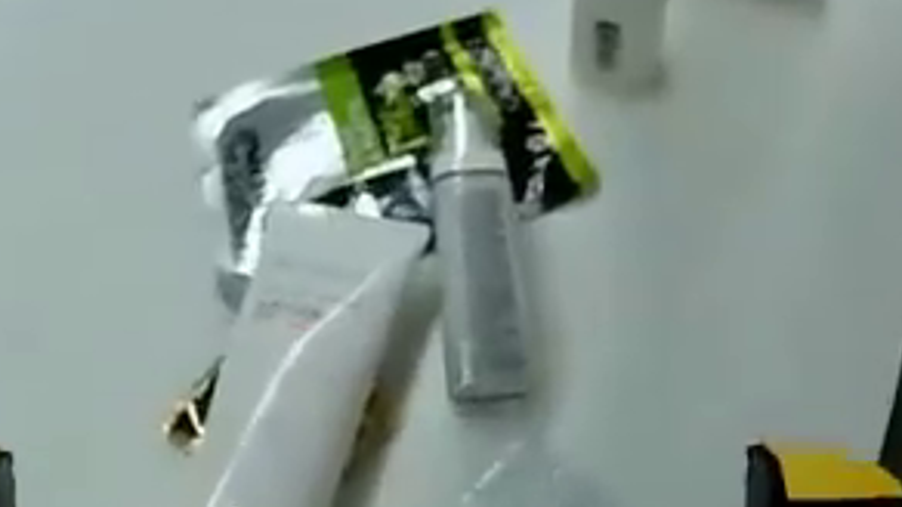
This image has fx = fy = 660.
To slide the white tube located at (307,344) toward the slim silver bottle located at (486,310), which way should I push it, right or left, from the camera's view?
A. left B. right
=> B. right
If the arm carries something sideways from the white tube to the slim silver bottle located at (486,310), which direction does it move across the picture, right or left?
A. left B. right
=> B. right
